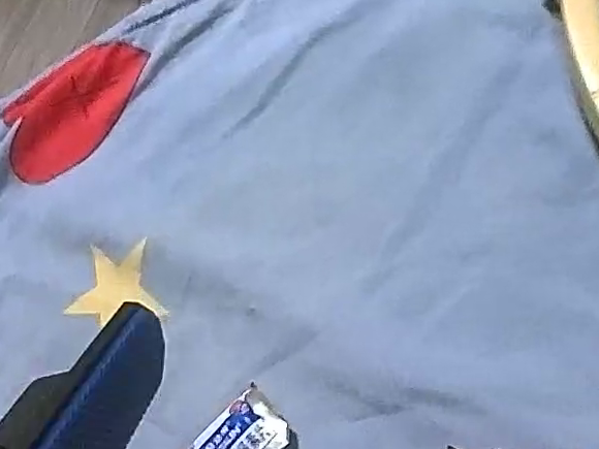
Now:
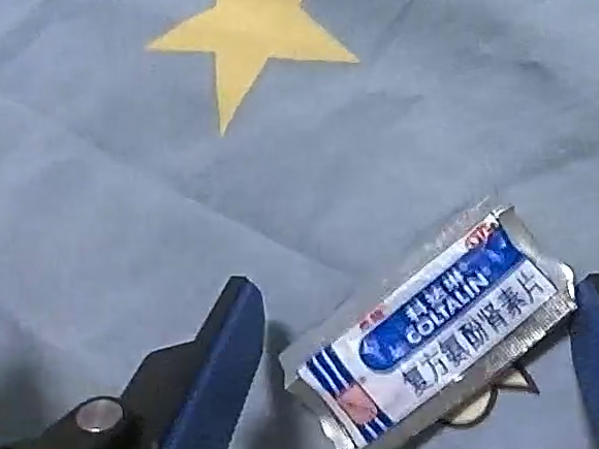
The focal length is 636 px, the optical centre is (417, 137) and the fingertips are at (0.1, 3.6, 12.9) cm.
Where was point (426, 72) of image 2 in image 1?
[203, 320]
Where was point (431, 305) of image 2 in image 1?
[216, 444]
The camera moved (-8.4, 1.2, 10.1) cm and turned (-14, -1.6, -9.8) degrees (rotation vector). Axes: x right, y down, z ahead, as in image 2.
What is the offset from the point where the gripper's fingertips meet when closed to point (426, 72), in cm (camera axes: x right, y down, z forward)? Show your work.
In image 1: (203, 320)
Lens distortion: too large to triangulate
Depth by eye ≈ 13.7 cm
Right of the camera = (x − centre x) × depth ÷ focal length = (426 − 417) × 13.7 ÷ 636 = 0.2 cm
Down from the camera = (y − centre y) × depth ÷ focal length = (72 − 137) × 13.7 ÷ 636 = -1.4 cm
From the fingertips = (right, down, depth) − fingertips = (0.2, -1.4, 13.7) − (0.1, 3.6, 12.9) = (0.1, -5.0, 0.8) cm
Between the fingers? no
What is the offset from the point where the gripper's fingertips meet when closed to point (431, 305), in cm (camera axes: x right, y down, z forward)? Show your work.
In image 1: (216, 444)
Lens distortion: too large to triangulate
Depth by eye ≈ 11.6 cm
Right of the camera = (x − centre x) × depth ÷ focal length = (431 − 417) × 11.6 ÷ 636 = 0.3 cm
Down from the camera = (y − centre y) × depth ÷ focal length = (305 − 137) × 11.6 ÷ 636 = 3.1 cm
From the fingertips = (right, down, depth) − fingertips = (0.3, 3.1, 11.6) − (0.1, 3.6, 12.9) = (0.2, -0.5, -1.3) cm
Between the fingers? yes
